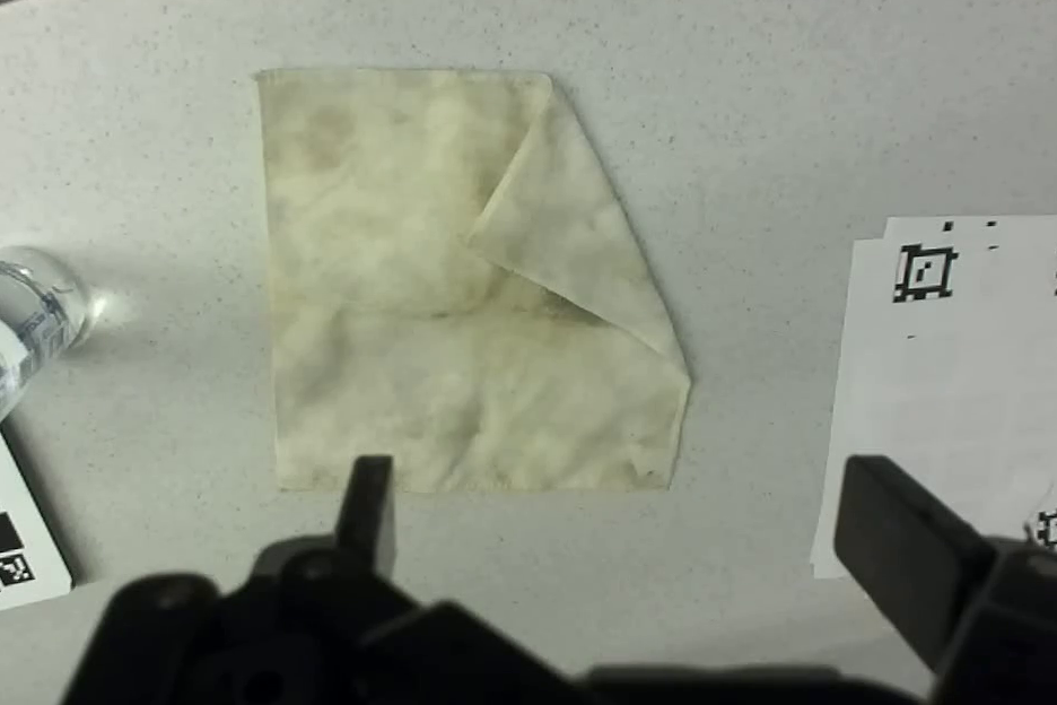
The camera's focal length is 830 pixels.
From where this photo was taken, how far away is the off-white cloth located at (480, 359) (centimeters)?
About 55.6 centimeters.

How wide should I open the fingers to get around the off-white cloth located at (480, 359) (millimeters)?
About 245 millimeters.

